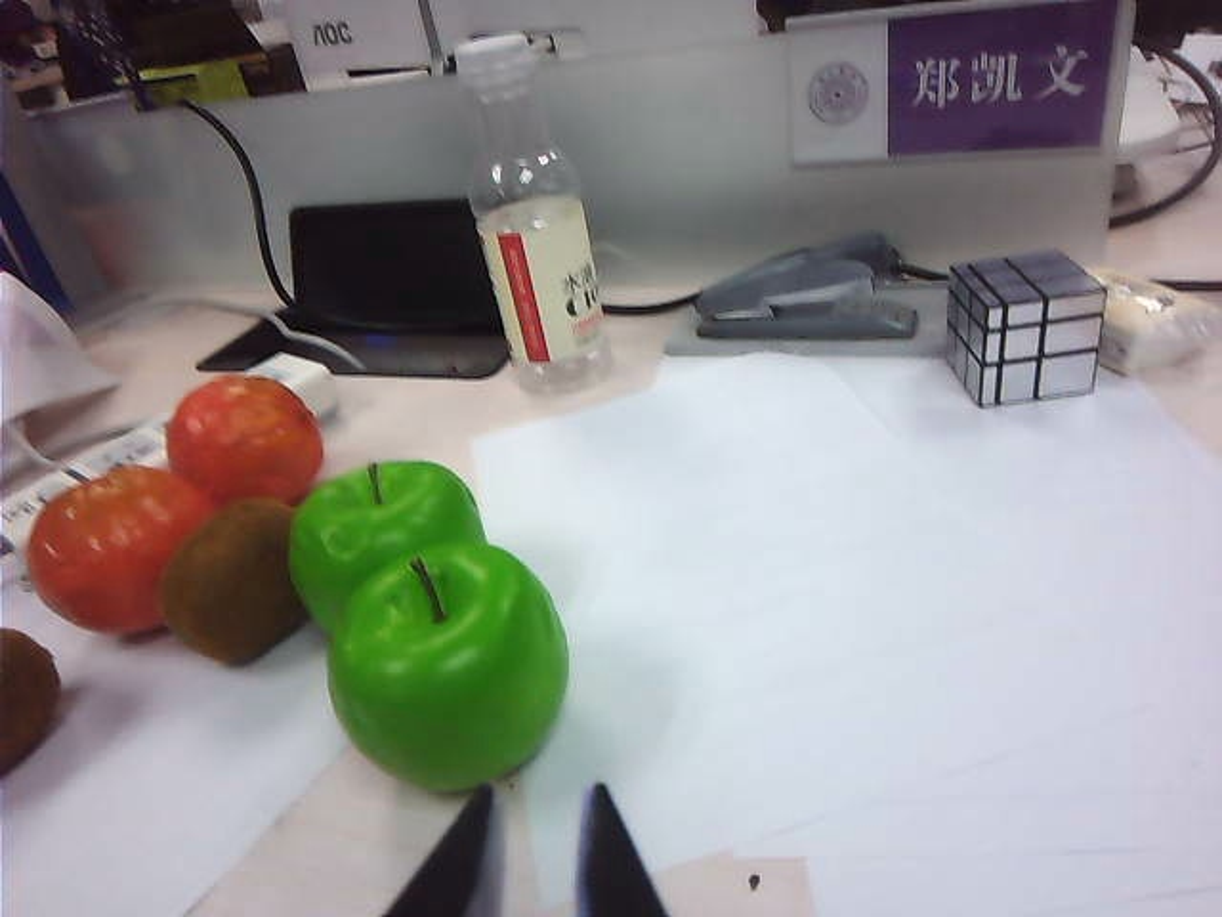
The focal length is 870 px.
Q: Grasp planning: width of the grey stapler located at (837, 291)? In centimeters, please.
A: 5.3
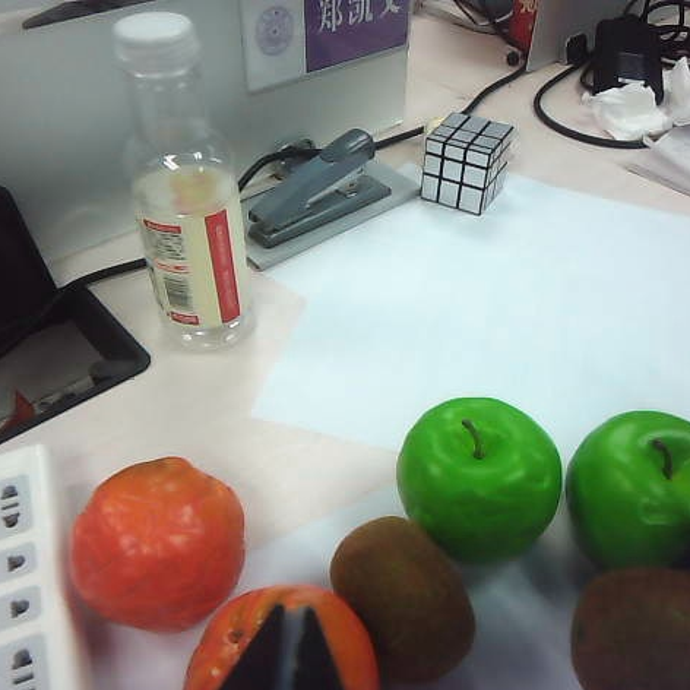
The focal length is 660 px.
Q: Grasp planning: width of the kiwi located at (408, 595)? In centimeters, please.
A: 4.6
